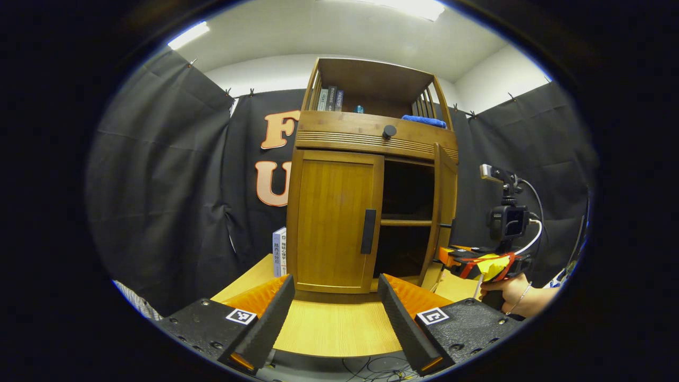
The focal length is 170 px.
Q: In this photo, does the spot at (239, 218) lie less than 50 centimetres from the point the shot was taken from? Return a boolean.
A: False
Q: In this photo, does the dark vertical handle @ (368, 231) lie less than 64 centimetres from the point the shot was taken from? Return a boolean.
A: True
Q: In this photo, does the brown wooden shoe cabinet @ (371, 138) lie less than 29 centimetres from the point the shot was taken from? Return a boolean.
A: False
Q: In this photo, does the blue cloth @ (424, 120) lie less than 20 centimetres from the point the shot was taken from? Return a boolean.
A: False
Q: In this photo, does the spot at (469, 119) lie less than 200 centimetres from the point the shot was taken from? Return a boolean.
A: True
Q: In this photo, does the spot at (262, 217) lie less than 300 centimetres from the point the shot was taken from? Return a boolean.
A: True
